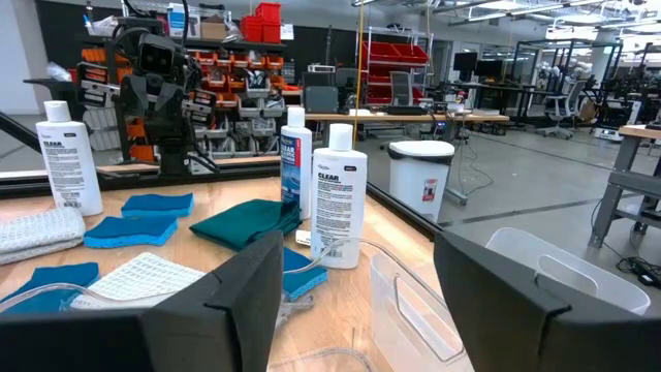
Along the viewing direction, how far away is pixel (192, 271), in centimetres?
37.5 cm
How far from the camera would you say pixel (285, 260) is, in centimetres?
40.9 cm
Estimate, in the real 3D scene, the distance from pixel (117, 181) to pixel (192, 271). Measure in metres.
0.391 m
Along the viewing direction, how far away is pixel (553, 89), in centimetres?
518.0 cm
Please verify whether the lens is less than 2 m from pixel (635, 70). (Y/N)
N
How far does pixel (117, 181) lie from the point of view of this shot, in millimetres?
646 mm
